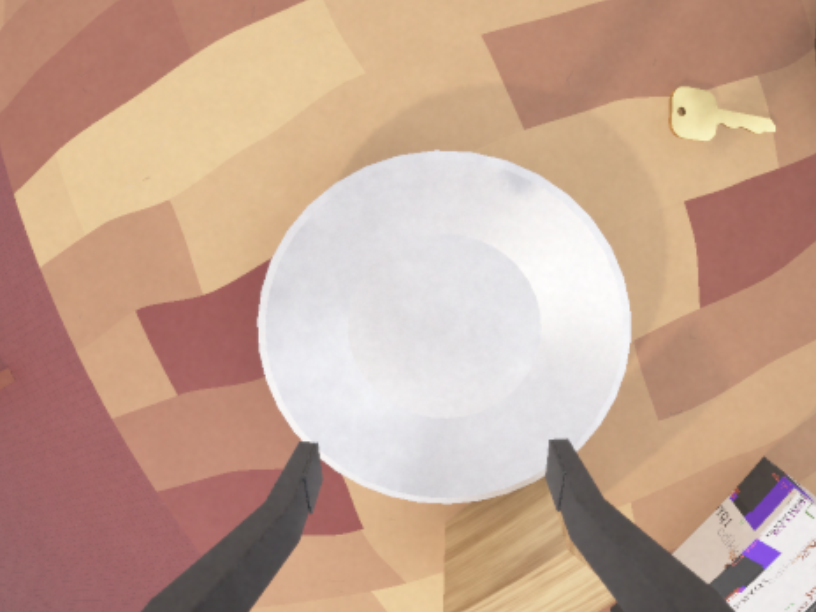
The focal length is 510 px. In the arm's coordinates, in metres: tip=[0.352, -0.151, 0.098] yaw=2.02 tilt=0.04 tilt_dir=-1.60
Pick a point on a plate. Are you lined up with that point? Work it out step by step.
Plate: pixel (444, 326)
Spot straight below the gripper: (439, 356)
Offset right in the image ≈ 0.002 m
Offset up in the image ≈ 0.013 m
Image right, in the arm's axes = (cos(yaw), sin(yaw)) = (cos(2.02), sin(2.02)) = (-0.434, 0.901)
Image up, in the arm's axes = (-sin(yaw), cos(yaw)) = (-0.901, -0.434)
Move = offset right × image right + offset up × image up = 0.002 × (-0.434, 0.901) + 0.013 × (-0.901, -0.434) = (-0.013, -0.004) m
Target = tip + move = (0.352, -0.151) + (-0.013, -0.004) = (0.339, -0.155) m
Length of the move = √((-0.013)² + (-0.004)²) = 0.014 m
Lined up (within 0.02 m)? 0.014 < 0.02, so yes
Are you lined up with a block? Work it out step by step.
Block: pixel (516, 572)
Spot straight below the gripper: (439, 356)
Offset right in the image ≈ 0.030 m
Offset up in the image ≈ -0.068 m
Image right, in the arm's axes = (cos(yaw), sin(yaw)) = (cos(2.02), sin(2.02)) = (-0.434, 0.901)
Image up, in the arm's axes = (-sin(yaw), cos(yaw)) = (-0.901, -0.434)
Move = offset right × image right + offset up × image up = 0.030 × (-0.434, 0.901) + (-0.068) × (-0.901, -0.434) = (0.048, 0.057) m
Target = tip + move = (0.352, -0.151) + (0.048, 0.057) = (0.400, -0.094) m
Length of the move = √(0.048² + 0.057²) = 0.075 m
Lined up (within 0.02 m)? 0.075 ≥ 0.02, so no
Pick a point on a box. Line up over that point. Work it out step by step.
Box: pixel (767, 558)
Spot straight below the gripper: (439, 356)
Offset right in the image ≈ 0.167 m
Offset up in the image ≈ -0.107 m
Image right, in the arm's axes = (cos(yaw), sin(yaw)) = (cos(2.02), sin(2.02)) = (-0.434, 0.901)
Image up, in the arm's axes = (-sin(yaw), cos(yaw)) = (-0.901, -0.434)
Move = offset right × image right + offset up × image up = 0.167 × (-0.434, 0.901) + (-0.107) × (-0.901, -0.434) = (0.024, 0.197) m
Target = tip + move = (0.352, -0.151) + (0.024, 0.197) = (0.376, 0.046) m
Length of the move = √(0.024² + 0.197²) = 0.198 m
Already lined up (within 0.02 m)? 0.198 ≥ 0.02, so no
